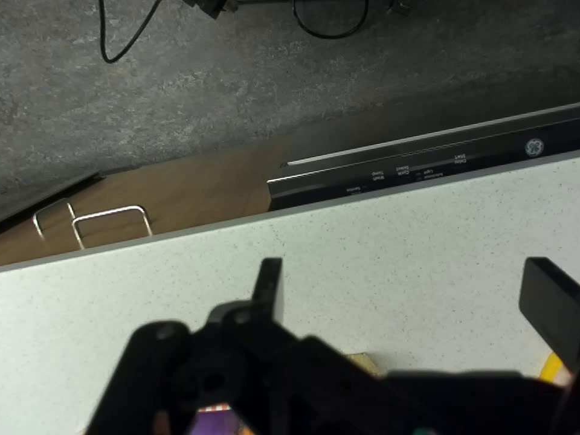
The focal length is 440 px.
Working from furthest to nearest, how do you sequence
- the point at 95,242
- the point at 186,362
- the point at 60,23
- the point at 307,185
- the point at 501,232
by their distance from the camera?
the point at 60,23 → the point at 95,242 → the point at 307,185 → the point at 501,232 → the point at 186,362

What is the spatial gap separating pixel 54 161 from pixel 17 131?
0.445ft

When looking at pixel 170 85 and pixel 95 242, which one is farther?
pixel 170 85

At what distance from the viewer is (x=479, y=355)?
1.763 feet

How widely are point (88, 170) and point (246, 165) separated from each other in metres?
0.756

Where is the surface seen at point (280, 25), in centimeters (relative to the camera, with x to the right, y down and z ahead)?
(-2.6, -52.2, 121.0)

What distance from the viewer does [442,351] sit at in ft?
1.774

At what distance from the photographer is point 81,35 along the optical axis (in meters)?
1.289

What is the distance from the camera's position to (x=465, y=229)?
0.481 m

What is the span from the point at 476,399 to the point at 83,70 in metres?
1.467

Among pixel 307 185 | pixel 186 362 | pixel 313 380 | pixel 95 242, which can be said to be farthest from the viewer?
pixel 95 242

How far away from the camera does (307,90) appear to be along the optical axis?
4.133 ft

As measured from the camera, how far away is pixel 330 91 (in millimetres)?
1252

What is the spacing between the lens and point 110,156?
140.7 cm

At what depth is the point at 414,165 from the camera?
508mm

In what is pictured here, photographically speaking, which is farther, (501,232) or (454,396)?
(501,232)

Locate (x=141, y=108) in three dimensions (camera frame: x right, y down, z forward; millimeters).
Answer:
(-440, -324, 1342)

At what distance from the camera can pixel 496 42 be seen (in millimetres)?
1148

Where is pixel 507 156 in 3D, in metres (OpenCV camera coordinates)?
(0.248, -0.070, 0.493)

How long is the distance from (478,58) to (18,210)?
45.42 inches

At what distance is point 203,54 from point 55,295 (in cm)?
90.5

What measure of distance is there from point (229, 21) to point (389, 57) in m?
0.448

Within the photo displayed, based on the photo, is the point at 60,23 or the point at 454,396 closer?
the point at 454,396
